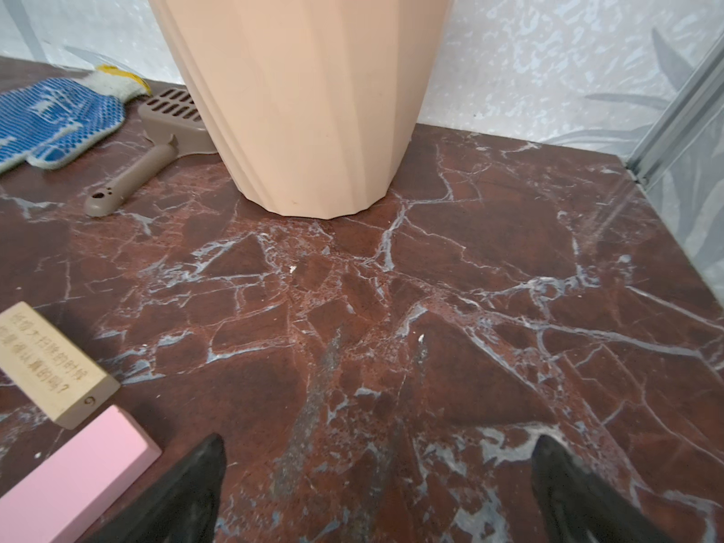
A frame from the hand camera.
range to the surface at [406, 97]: 7.8 inches
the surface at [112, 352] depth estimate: 7.1 inches
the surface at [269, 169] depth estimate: 8.5 inches
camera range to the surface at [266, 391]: 6.8 inches
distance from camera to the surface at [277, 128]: 7.4 inches
